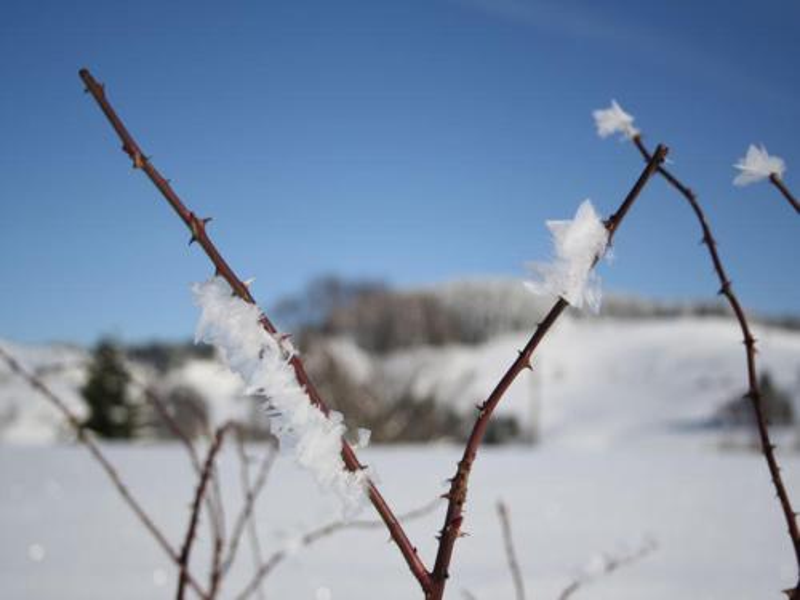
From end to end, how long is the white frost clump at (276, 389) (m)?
Approximately 0.105 metres
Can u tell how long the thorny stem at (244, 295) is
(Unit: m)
Approximately 0.239 metres
